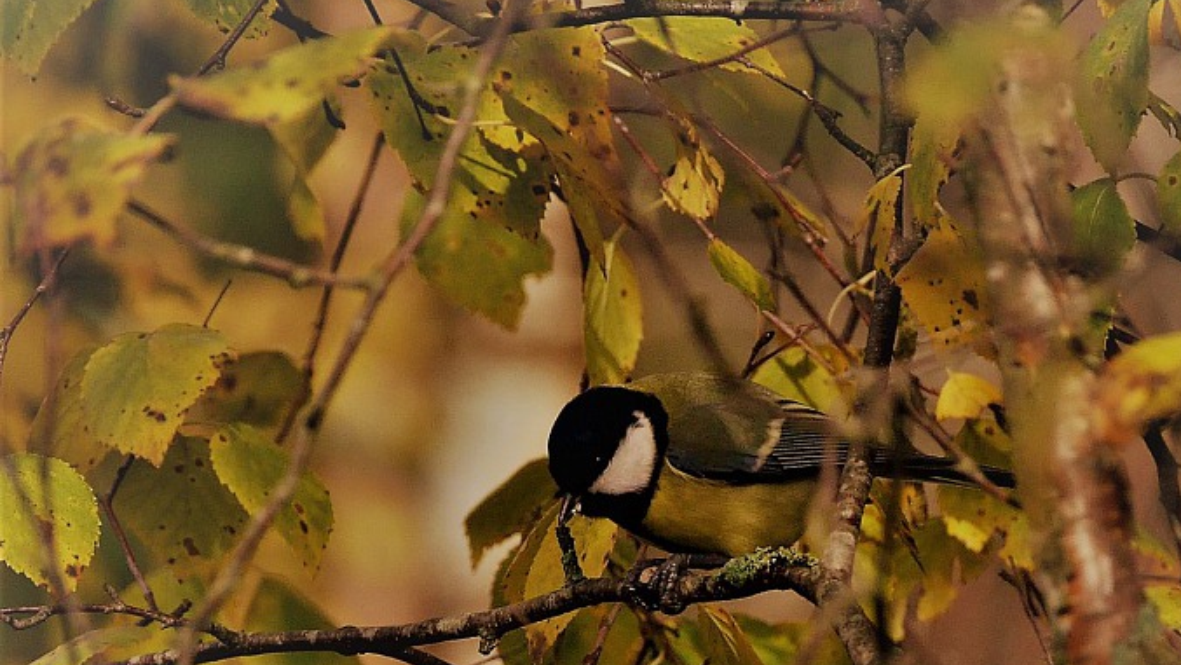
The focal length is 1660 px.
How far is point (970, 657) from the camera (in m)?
0.509
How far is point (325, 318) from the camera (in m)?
0.525
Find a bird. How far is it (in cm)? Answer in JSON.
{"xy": [709, 463], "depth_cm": 52.6}
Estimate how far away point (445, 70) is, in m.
0.417
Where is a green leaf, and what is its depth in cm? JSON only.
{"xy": [288, 77], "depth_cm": 34.9}
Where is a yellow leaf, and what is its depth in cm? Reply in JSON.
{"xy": [948, 290], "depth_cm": 42.8}
